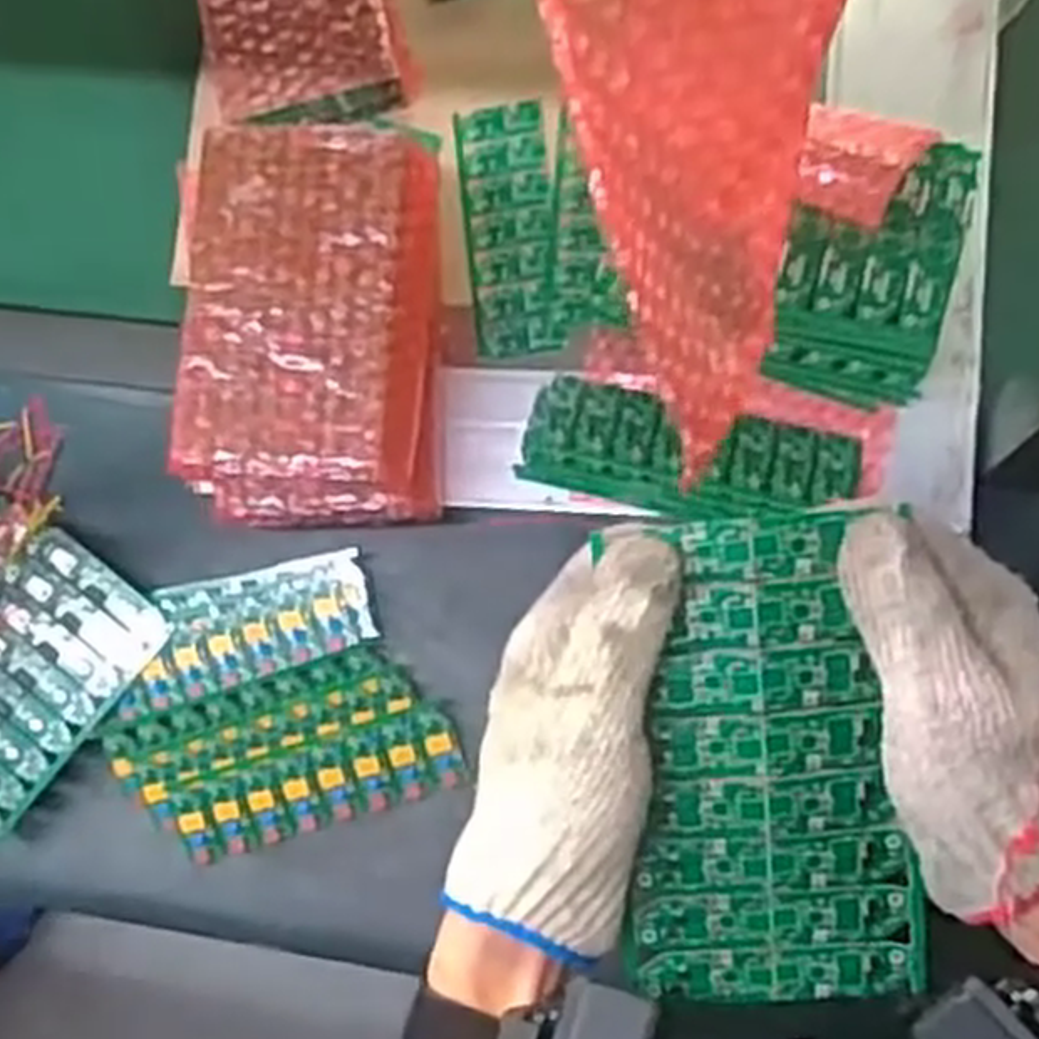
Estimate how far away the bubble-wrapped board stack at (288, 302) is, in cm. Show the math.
Edges: (305, 125), (305, 525)
Real span ≈ 20.6 cm
Span in pixels = 525 - 125 = 400 px
Focal length ≈ 1340 px
Distance from the camera = focal length × real span / span in pixels = 1340 × 20.6 / 400 = 69.0 cm
